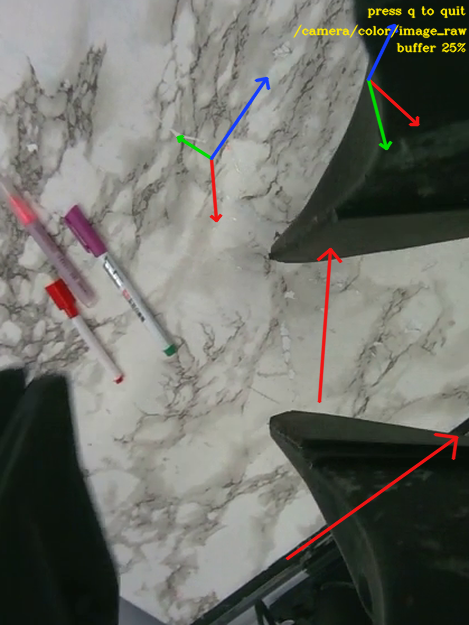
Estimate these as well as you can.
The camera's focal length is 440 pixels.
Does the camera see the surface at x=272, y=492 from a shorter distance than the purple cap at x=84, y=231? No
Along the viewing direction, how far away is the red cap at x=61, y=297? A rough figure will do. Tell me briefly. Around 14 inches.
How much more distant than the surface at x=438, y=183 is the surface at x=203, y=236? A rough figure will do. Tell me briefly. Close to 10 inches.
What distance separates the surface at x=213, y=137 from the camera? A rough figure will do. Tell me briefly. Roughly 12 inches.
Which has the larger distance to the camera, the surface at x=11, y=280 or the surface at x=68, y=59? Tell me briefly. The more distant is the surface at x=11, y=280.
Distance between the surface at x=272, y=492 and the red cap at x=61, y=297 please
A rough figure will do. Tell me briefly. Straight line: 11 inches.
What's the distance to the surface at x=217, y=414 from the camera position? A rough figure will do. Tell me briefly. Roughly 16 inches from the viewpoint.
